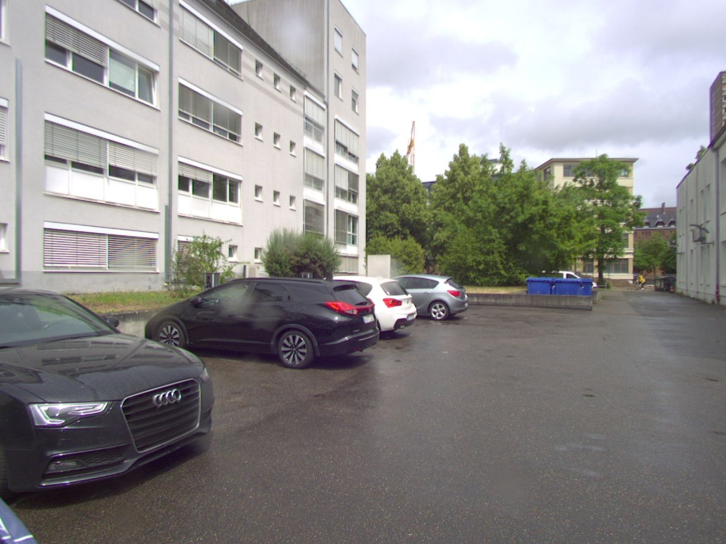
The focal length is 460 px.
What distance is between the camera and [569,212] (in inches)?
1055

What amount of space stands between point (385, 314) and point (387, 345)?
67 centimetres

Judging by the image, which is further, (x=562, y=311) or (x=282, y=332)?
(x=562, y=311)

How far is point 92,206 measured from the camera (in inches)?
571

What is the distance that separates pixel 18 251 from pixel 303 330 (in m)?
9.94

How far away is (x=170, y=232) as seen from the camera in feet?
57.3

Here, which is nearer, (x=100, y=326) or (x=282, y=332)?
(x=100, y=326)

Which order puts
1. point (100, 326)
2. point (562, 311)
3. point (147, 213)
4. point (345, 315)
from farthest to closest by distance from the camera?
point (562, 311), point (147, 213), point (345, 315), point (100, 326)

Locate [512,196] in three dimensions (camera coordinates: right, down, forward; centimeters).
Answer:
(879, -429, 2729)

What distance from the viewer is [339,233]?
32.5 meters

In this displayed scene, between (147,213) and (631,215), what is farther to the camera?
(631,215)

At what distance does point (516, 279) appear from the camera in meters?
27.7

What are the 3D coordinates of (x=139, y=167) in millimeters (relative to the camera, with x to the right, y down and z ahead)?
(-8016, -3658, 16301)

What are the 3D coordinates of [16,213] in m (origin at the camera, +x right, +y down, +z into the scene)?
(-9.40, -1.54, 12.27)

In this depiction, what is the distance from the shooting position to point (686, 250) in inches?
1367

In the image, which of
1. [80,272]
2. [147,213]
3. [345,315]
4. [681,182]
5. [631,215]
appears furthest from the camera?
[631,215]

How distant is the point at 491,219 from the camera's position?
29409 millimetres

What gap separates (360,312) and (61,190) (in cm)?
1138

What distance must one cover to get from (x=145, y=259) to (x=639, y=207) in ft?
175

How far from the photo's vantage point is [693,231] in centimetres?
3251

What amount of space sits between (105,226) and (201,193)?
889 centimetres

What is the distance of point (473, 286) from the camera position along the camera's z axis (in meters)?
28.5

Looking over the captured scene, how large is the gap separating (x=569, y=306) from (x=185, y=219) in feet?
51.3
